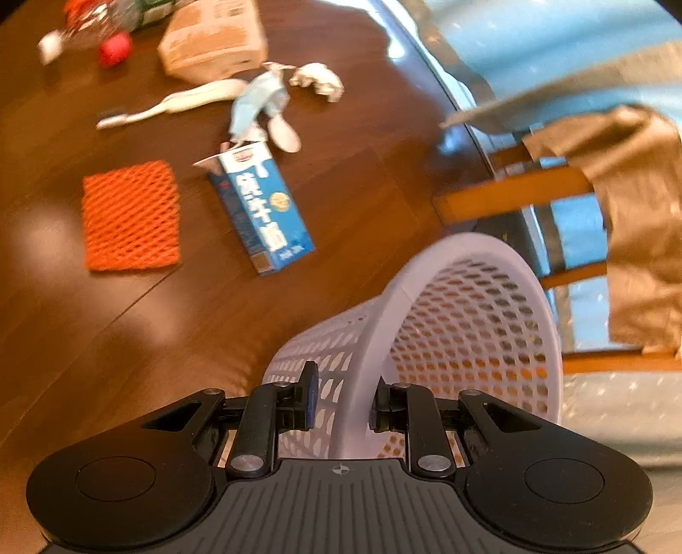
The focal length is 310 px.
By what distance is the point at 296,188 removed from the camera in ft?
1.090

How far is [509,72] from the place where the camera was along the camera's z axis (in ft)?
1.589

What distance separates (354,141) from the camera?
0.394 meters

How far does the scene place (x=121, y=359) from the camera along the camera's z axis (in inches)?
8.27

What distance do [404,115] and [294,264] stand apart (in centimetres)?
35.8

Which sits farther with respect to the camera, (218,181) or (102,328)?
(218,181)

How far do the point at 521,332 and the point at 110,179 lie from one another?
34.1 centimetres

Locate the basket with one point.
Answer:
(431, 272)

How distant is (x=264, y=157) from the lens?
0.265m

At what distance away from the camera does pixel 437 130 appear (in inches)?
21.26

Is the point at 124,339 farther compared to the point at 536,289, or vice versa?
the point at 124,339

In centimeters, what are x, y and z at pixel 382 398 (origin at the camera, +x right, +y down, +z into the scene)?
(1.3, 3.3, 9.7)

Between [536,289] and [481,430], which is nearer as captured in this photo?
[481,430]

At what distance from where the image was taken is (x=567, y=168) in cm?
29.4

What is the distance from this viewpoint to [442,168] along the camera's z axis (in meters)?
0.527

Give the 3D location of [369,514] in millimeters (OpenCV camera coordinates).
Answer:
(5, 36, 43)

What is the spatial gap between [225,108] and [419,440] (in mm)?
349

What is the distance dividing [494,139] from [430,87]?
0.221m
